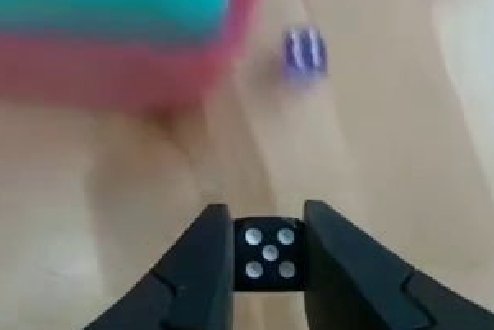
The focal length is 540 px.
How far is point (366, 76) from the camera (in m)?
0.19
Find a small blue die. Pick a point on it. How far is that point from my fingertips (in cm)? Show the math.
Where the fingertips would meet: pixel (277, 236), depth ≈ 10.9 cm
Small blue die: pixel (302, 40), depth ≈ 18.1 cm
Forward = object depth - fingertip depth = 18.1 - 10.9 = 7.2 cm
Right of the fingertips ≈ 1.6 cm
Down from the fingertips ≈ -5.4 cm
Straight-line distance = sqrt(forward^2 + right^2 + down^2) = sqrt(7.2^2 + 1.6^2 + (-5.4)^2) = 9.1 cm
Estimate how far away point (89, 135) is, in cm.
18.0
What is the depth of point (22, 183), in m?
0.17
